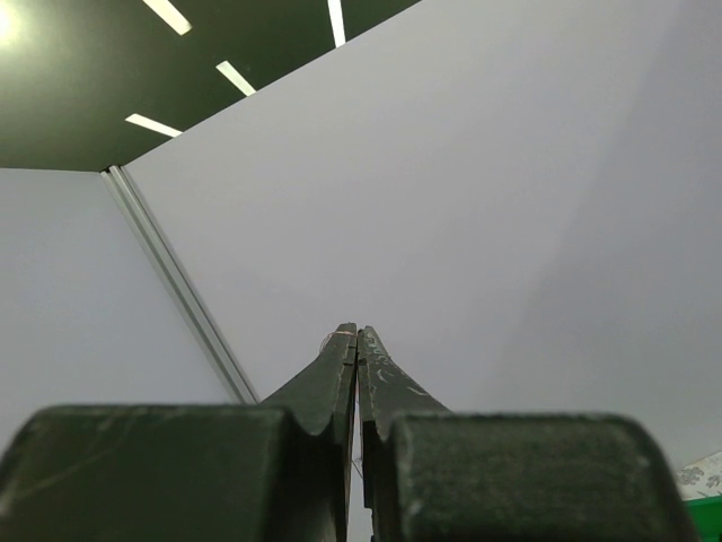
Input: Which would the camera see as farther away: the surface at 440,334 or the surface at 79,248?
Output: the surface at 440,334
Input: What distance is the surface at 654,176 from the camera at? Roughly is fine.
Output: 70 centimeters
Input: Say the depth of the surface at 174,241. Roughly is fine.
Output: 75 centimeters
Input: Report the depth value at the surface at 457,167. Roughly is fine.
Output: 71 centimeters
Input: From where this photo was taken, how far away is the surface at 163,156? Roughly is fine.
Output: 73 centimeters
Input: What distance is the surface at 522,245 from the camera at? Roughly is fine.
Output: 73 centimeters
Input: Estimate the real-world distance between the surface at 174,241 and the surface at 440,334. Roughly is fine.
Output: 48 centimeters
